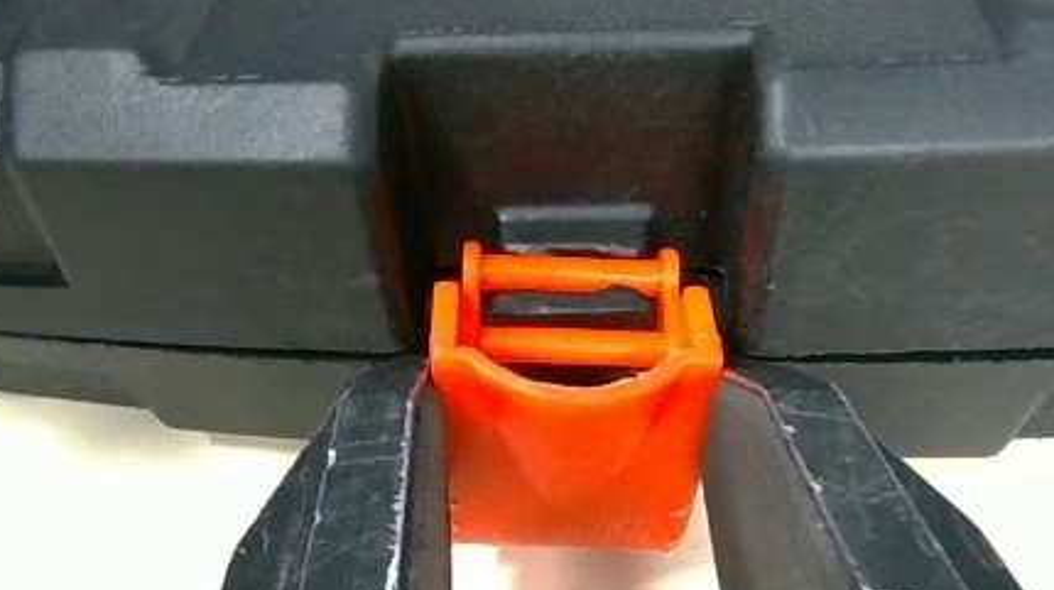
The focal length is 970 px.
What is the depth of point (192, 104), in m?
0.090
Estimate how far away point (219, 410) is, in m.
0.122
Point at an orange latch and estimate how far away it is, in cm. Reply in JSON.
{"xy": [552, 463], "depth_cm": 10.0}
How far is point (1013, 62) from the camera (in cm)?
8.4
